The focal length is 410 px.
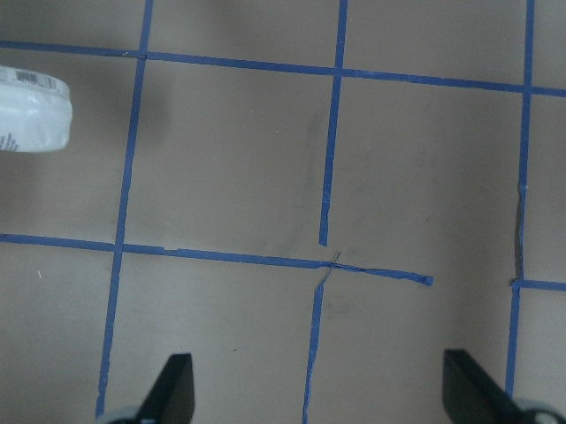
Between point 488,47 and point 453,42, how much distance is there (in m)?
0.045

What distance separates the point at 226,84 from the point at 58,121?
8.00 inches

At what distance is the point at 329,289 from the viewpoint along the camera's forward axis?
494mm

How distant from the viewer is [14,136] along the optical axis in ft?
1.161

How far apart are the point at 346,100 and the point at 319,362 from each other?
0.320 meters

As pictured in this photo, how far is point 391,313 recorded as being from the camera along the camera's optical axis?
49.4 cm

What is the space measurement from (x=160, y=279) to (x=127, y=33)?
30.7cm

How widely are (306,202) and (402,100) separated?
174 millimetres

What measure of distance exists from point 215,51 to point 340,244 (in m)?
0.283

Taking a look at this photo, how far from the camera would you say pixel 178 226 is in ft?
1.627

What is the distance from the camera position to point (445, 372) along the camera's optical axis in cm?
14.4

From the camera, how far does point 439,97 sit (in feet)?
1.662

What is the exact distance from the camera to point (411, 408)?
19.23 inches

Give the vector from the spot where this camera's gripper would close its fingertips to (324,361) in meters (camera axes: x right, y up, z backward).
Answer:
(0.035, -0.119, -0.330)

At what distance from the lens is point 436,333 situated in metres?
0.493

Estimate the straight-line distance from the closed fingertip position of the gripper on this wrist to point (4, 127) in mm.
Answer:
337

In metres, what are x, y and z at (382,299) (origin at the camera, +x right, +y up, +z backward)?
(0.118, -0.104, -0.494)

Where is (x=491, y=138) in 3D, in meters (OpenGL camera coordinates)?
(0.255, 0.093, -0.505)

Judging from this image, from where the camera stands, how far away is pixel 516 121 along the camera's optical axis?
506 millimetres

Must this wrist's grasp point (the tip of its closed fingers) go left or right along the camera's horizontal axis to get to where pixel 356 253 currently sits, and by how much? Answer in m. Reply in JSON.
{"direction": "right", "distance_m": 0.076}

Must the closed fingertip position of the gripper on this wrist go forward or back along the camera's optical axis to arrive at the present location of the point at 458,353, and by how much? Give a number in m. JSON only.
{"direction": "back", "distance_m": 0.022}

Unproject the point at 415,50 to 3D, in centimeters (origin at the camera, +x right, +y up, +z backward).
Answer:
(16.3, 20.2, -50.9)
